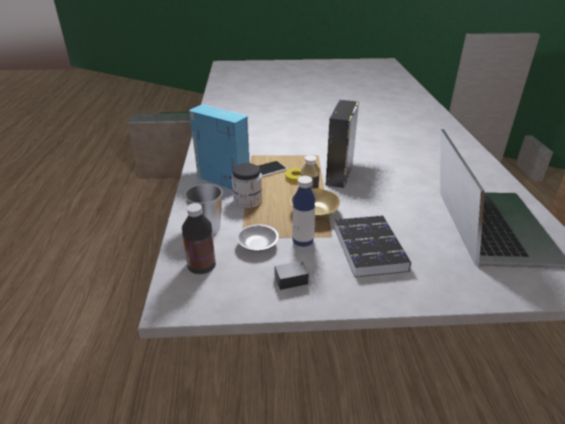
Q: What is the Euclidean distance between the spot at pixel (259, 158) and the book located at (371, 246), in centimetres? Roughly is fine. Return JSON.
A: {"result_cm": 57}
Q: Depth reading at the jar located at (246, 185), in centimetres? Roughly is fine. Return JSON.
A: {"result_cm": 114}
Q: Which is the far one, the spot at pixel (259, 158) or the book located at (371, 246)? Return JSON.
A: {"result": "spot at pixel (259, 158)"}
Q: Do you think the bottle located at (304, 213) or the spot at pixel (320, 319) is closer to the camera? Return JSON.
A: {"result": "spot at pixel (320, 319)"}
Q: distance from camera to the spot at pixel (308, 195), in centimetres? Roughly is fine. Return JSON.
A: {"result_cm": 98}
